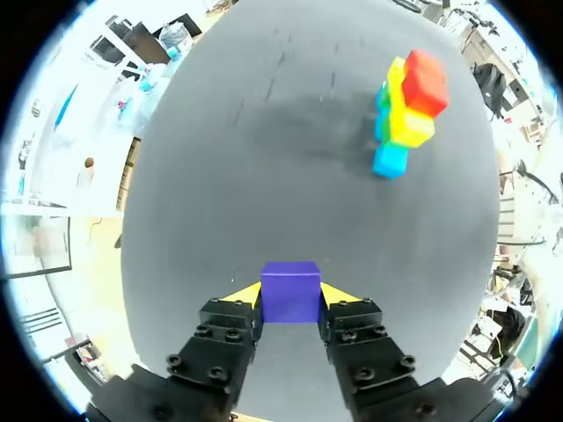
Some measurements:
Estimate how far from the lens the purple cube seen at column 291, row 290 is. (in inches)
3.4
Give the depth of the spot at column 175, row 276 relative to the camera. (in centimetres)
21.5
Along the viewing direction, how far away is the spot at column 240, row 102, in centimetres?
21.7
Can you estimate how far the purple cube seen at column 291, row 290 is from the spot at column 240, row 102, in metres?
0.244
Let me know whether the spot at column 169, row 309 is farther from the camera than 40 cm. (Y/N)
N
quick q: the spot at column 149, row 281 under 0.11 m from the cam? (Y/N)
N
